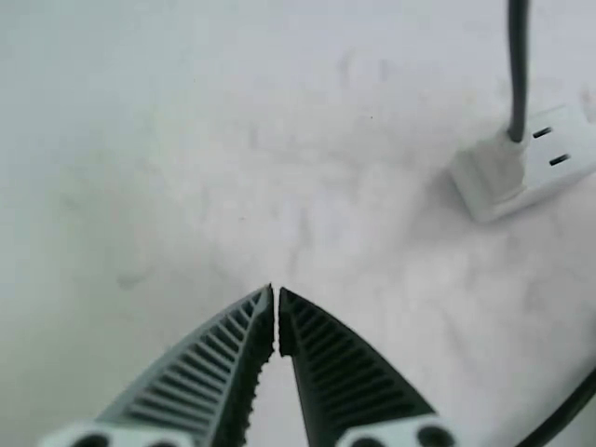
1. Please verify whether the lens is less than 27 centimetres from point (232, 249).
yes
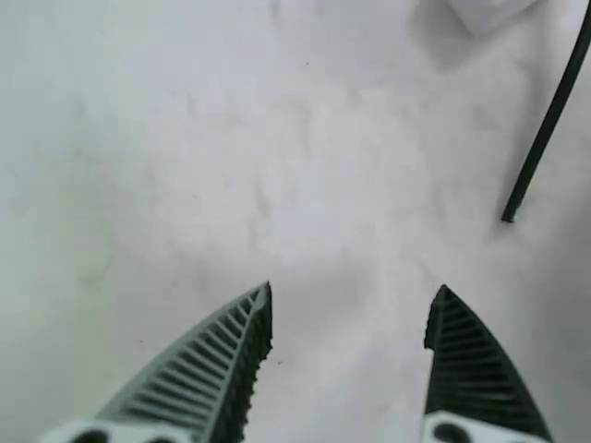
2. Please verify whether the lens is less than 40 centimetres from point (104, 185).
yes
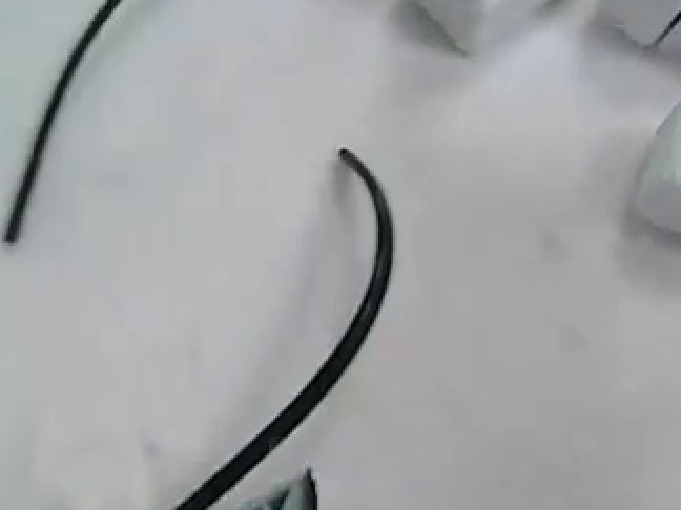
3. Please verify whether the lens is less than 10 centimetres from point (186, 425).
no
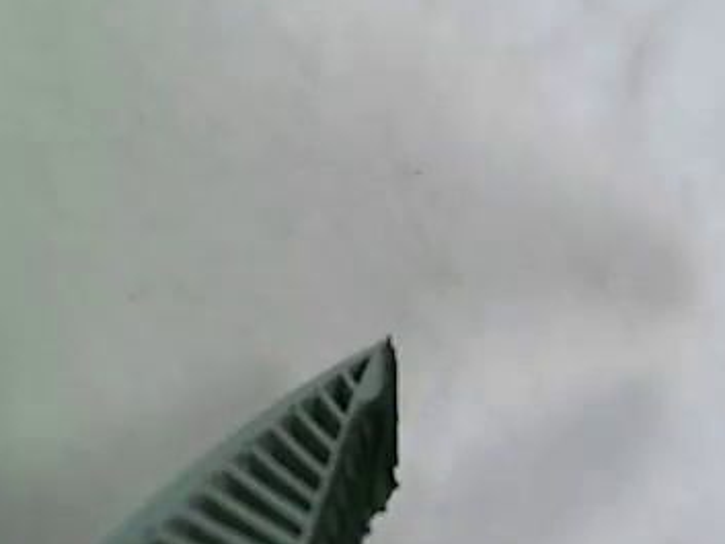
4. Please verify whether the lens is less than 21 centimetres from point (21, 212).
yes
